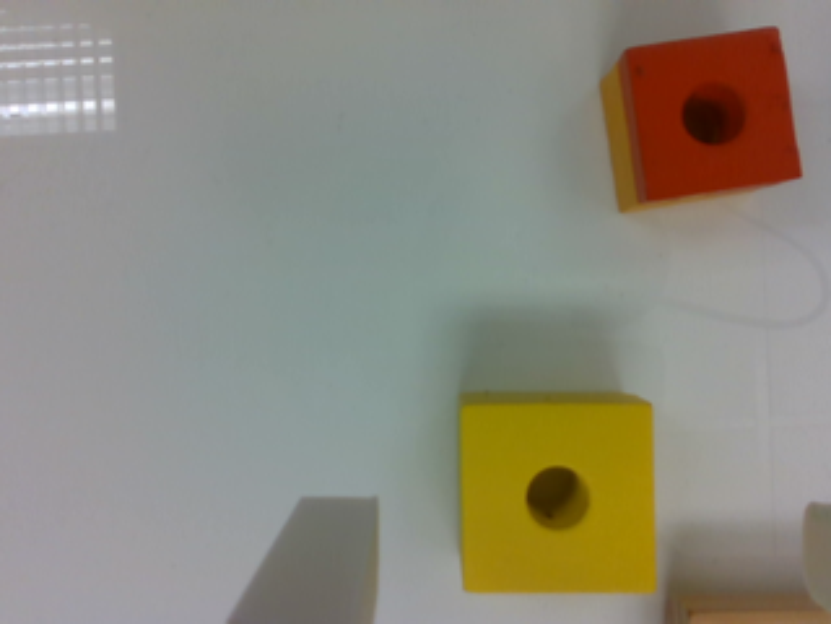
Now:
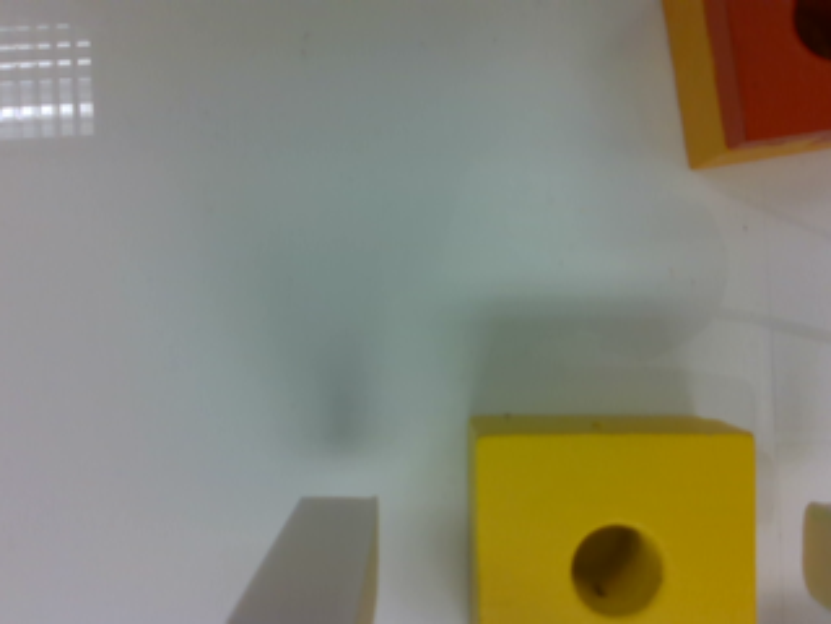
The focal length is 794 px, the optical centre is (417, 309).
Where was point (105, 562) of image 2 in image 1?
[195, 498]
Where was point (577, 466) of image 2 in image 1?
[531, 426]
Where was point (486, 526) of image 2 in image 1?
[468, 467]
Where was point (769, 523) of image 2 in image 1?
[677, 470]
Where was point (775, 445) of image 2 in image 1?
[680, 413]
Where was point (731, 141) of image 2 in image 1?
[640, 198]
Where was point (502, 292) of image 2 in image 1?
[482, 302]
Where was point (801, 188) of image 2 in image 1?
[701, 226]
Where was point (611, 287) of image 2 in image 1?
[562, 298]
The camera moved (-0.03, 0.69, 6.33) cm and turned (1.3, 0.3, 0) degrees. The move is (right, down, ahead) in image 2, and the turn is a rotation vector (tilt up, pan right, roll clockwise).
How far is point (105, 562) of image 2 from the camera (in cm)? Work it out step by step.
Match in image 1: (195, 498)
Lens distortion: small
With the camera's turn undone = (195, 498) rotated by (-1.3, -0.3, 0) degrees = (189, 517)
Disparity in x = 189 - 105 = 84 px
Pixels from centre = 189 - 417 = -228 px
Depth = (focal length * move right - pixels from centre * move ahead) / disparity = (794 * (-0.03) - (-228) * 6.33) / 84 = (-23.82 - (-1443.24)) / 84 = 1419.42 / 84 = 16.9 cm
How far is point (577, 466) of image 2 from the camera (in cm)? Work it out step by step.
Match in image 1: (531, 426)
Lens distortion: small
With the camera's turn undone = (531, 426) rotated by (-1.3, -0.3, 0) degrees = (527, 444)
Disparity in x = 527 - 577 = -50 px
Pixels from centre = 527 - 417 = 110 px
Depth = (focal length * move right - pixels from centre * move ahead) / disparity = (794 * (-0.03) - 110 * 6.33) / (-50) = (-23.82 - 696.3) / (-50) = -720.12 / (-50) = 14.4 cm
